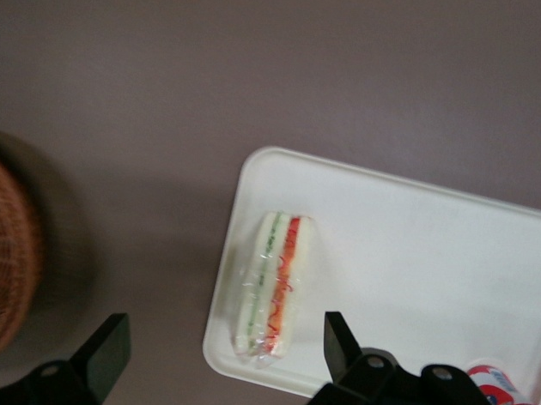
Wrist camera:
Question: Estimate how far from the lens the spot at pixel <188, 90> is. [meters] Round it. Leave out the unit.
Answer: 0.36

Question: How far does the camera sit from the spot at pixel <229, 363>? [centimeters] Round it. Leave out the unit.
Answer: 39

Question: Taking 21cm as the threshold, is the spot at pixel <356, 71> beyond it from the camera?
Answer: yep

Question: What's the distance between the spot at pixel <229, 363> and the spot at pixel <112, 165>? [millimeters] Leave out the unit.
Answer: 266

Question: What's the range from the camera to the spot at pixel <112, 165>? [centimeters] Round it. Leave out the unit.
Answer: 38

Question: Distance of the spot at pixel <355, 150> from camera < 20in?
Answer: yep

